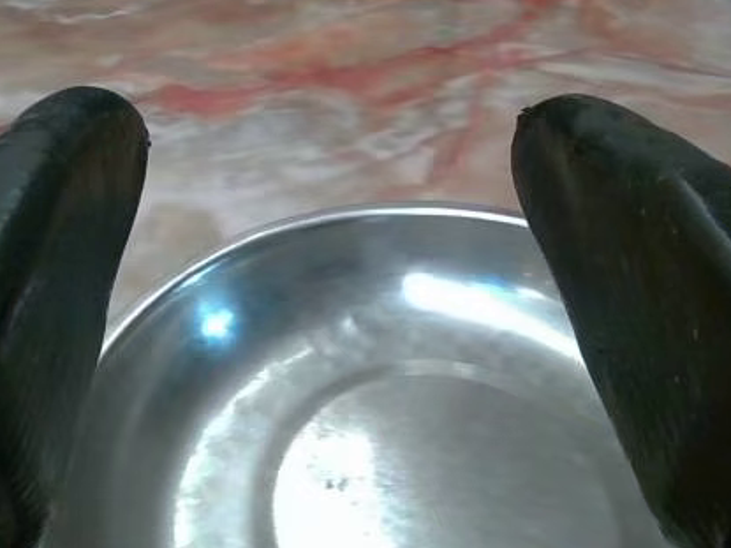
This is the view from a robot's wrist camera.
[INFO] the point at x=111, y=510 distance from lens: 6.8 in
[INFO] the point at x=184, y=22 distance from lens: 19.5 in
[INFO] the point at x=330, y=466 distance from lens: 7.9 in
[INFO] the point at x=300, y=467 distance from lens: 7.9 in
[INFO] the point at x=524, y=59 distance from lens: 17.3 in
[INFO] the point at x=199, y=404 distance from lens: 7.9 in
